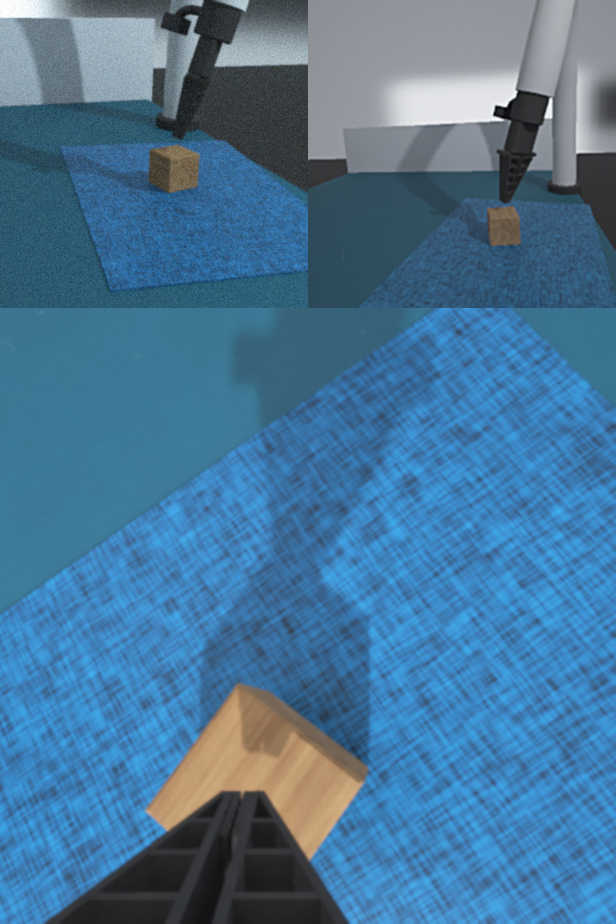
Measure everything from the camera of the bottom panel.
Q: depth from camera for the spot at (392, 741)
A: 20.5 centimeters.
Q: depth from camera for the block located at (267, 764)
A: 15.9 centimeters.
Q: depth from camera for the spot at (97, 706)
A: 22.6 centimeters.
